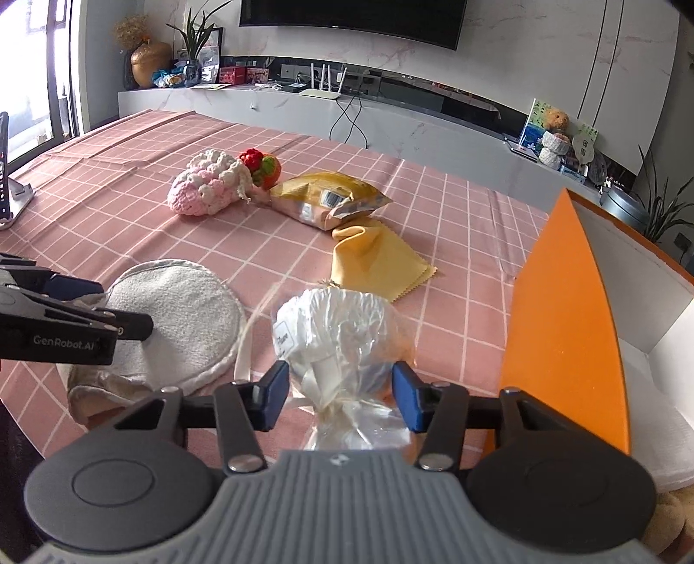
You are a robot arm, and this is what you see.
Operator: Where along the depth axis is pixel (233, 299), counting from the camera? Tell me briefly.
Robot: Estimated at 230mm.
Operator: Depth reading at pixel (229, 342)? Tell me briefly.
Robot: The camera is 203mm from pixel (229, 342).
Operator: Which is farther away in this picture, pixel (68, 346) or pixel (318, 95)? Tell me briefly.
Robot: Pixel (318, 95), by depth.
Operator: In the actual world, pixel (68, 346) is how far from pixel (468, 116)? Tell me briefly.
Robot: It's about 1750mm.
